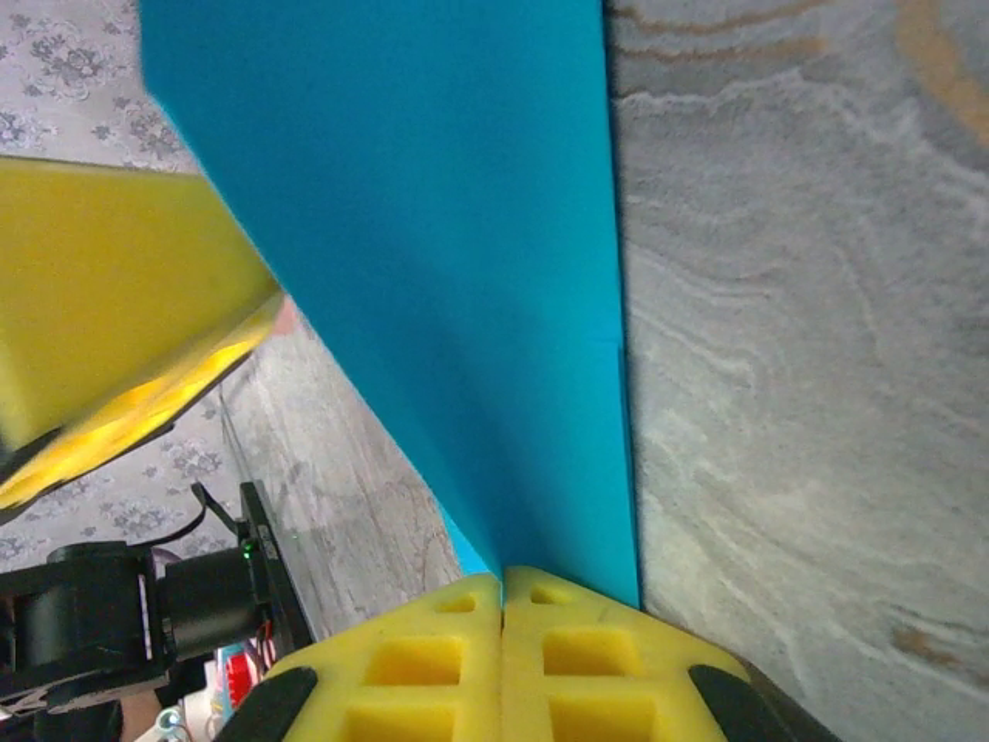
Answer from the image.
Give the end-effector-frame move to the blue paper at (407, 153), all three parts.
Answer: To get to the blue paper at (407, 153): 1.3 cm to the left, 6.4 cm up and 1.4 cm forward.
